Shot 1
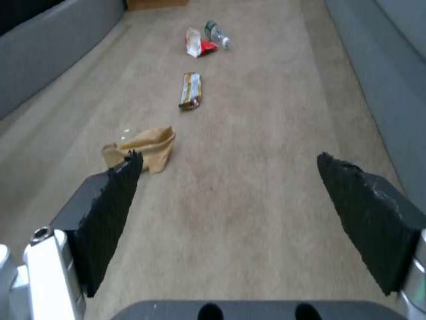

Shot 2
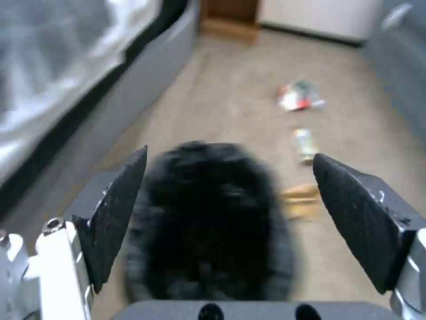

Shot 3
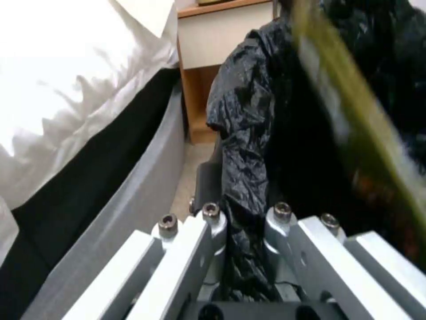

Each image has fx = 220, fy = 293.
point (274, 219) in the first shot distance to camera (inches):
18
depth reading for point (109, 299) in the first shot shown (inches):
16
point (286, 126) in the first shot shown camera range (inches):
24
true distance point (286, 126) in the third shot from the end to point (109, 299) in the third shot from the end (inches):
21
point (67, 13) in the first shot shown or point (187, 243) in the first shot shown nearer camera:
point (187, 243) in the first shot shown
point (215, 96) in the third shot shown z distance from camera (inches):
5
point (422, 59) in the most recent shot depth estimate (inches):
6
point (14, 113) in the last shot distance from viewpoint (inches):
11
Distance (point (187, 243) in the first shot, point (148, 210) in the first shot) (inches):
5
